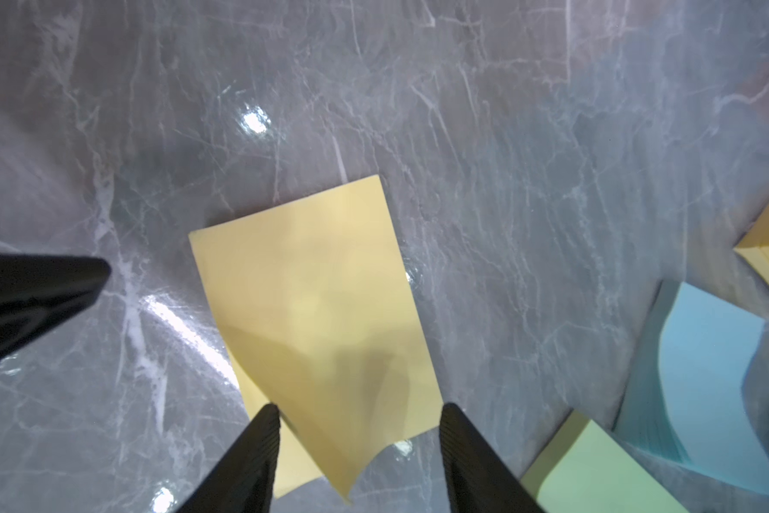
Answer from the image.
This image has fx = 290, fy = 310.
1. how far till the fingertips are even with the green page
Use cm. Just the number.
1.3
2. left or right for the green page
right
